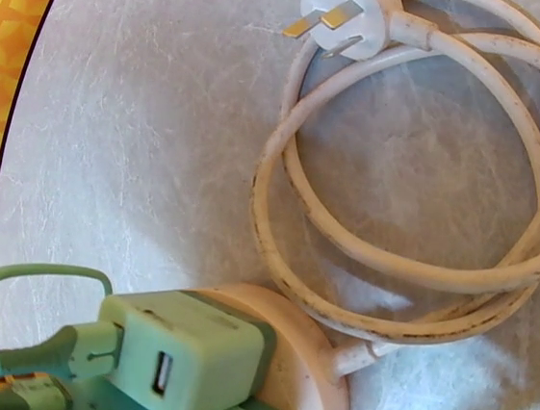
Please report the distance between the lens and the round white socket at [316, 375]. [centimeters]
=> 12.4 centimeters
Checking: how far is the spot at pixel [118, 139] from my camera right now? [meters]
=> 0.245 meters
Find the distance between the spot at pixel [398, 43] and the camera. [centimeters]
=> 13.3 centimeters
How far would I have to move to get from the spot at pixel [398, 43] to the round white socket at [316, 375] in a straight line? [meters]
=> 0.119 meters
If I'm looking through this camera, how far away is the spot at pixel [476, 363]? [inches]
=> 4.5 inches
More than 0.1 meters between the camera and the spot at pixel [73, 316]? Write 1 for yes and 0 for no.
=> 1
